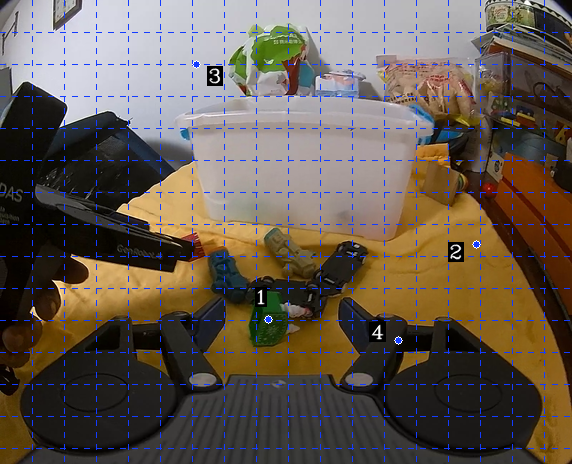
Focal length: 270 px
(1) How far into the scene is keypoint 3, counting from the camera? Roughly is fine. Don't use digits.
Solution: seven hundred forty-seven millimetres
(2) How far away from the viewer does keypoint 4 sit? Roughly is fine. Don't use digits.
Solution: seventy-five millimetres
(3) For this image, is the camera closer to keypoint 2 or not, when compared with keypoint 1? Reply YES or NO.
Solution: NO
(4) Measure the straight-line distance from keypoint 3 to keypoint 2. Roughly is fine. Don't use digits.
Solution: nine hundred forty-eight millimetres
